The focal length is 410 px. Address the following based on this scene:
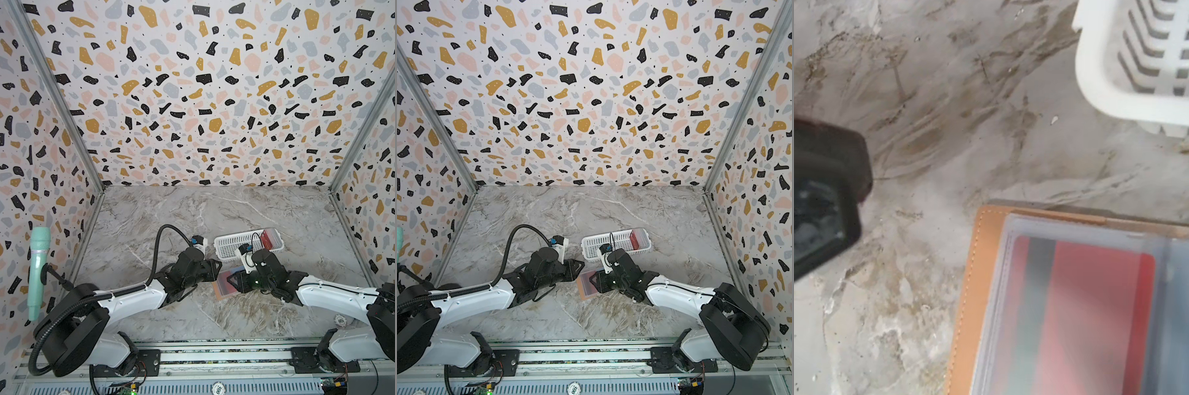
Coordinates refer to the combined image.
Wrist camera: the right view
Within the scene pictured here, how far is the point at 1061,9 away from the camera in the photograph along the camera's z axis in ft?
0.64

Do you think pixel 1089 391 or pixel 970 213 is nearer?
pixel 1089 391

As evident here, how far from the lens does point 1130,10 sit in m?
0.15

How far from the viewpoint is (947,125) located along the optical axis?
0.21 m

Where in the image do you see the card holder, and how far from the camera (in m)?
(957, 338), 0.175 m

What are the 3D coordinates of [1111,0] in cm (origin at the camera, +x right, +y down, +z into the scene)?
(3.9, -6.0, 13.8)

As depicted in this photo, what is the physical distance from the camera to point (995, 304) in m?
0.17

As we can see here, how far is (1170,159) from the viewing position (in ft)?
0.51

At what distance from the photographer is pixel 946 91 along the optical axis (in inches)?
8.58

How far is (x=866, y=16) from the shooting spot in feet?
0.87

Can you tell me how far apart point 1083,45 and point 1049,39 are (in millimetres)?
61

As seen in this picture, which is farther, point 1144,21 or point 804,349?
point 804,349

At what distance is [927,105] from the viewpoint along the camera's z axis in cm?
22.2

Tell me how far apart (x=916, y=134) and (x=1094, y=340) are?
135mm

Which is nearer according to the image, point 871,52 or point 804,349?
point 804,349

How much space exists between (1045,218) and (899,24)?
15.2cm

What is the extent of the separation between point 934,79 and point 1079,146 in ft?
0.30

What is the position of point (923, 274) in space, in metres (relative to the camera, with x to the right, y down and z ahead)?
(-0.033, 0.035, 0.198)
